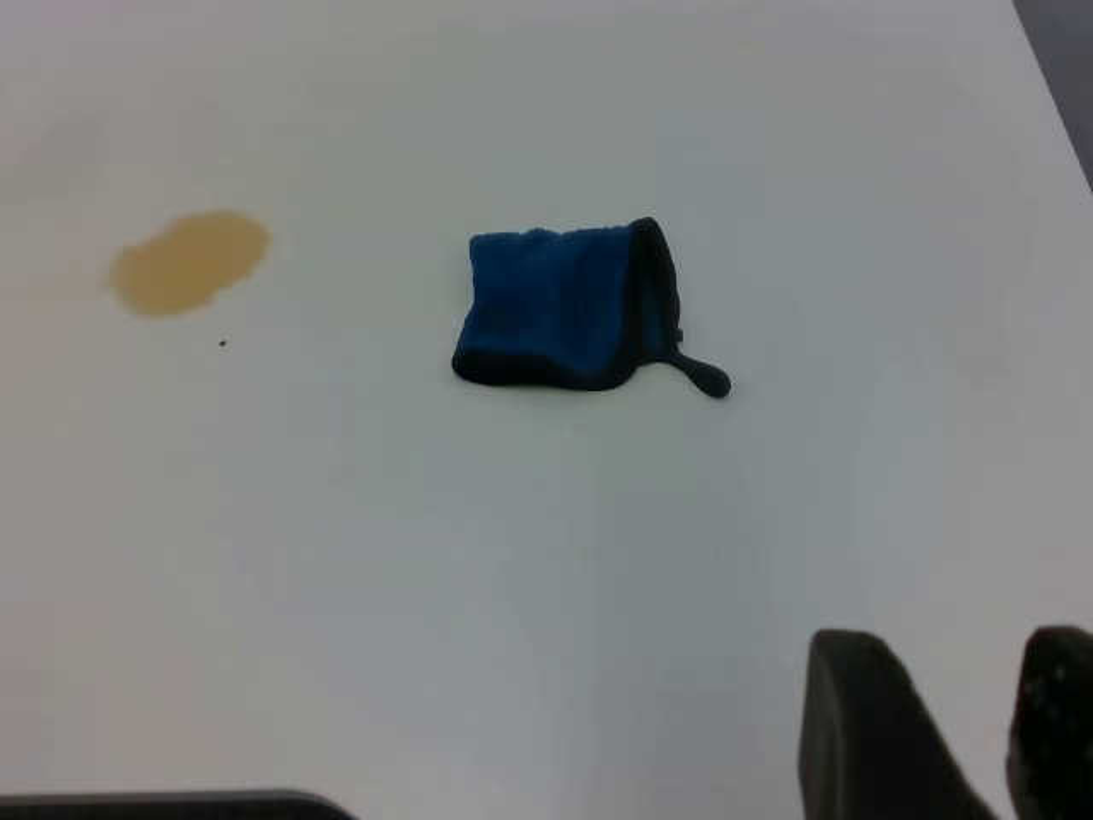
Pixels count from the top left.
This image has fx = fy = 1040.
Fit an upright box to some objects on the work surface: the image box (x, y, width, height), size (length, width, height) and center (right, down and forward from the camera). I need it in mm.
blue folded cloth: [453, 219, 278, 179]; [144, 102, 21]; [26, -57, 581] mm

